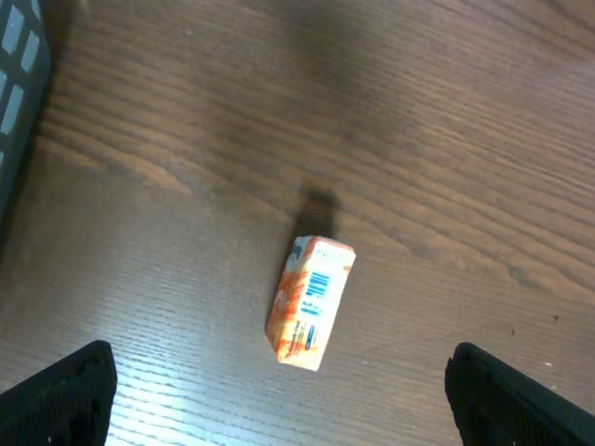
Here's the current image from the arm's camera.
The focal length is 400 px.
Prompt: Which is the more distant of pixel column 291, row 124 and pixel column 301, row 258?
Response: pixel column 291, row 124

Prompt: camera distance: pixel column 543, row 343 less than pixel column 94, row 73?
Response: no

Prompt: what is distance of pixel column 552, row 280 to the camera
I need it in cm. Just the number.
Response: 31.8

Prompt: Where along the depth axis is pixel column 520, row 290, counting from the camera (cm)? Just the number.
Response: 31.2

